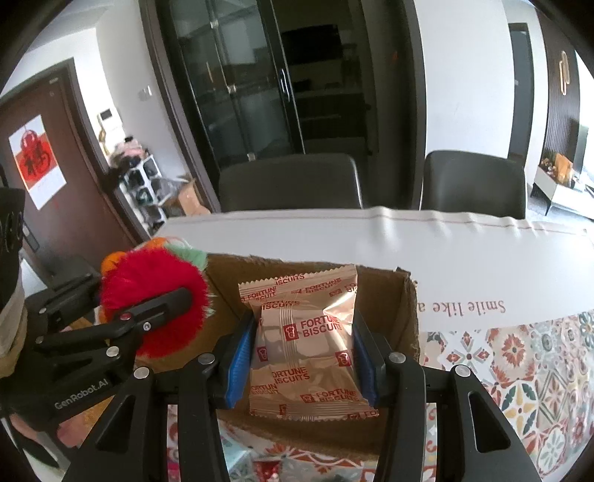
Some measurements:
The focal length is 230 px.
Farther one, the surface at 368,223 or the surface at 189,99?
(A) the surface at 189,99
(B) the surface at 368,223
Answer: (A)
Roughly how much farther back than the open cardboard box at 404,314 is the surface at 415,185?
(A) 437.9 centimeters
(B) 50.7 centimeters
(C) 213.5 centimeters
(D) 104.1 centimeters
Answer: (D)
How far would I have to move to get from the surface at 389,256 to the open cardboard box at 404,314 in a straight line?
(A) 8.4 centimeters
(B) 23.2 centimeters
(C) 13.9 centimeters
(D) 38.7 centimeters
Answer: (B)
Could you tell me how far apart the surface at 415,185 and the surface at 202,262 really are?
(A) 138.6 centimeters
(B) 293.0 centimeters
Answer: (A)
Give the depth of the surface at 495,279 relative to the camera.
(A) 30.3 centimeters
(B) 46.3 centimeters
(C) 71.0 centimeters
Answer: (A)
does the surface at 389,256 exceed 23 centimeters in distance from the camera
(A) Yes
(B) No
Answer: (A)
